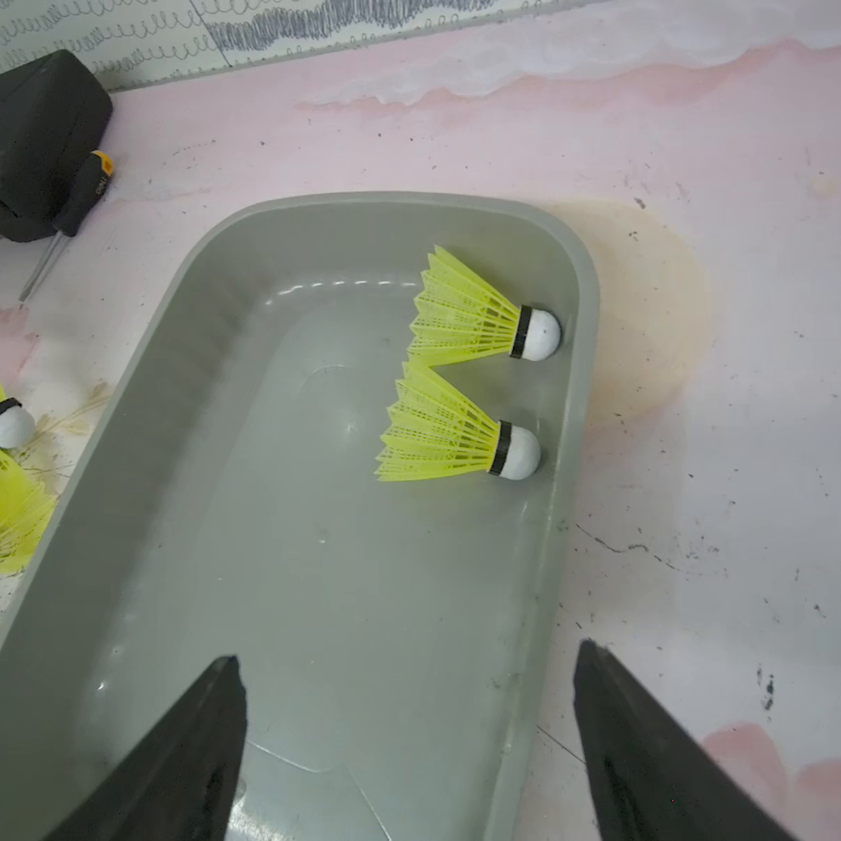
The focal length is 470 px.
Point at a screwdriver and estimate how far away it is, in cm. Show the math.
Position in the image: (97, 167)
Endpoints: (36, 289), (105, 153)
Size in pixels = √((105 - 36)² + (289 - 153)²) = 153 px
Physical size ≈ 14.3 cm
Depth = focal length × physical size / size in pixels = 470 × 14.3 / 153 = 43.9 cm
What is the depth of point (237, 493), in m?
0.297
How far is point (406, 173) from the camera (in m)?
0.360
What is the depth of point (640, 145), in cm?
30.5
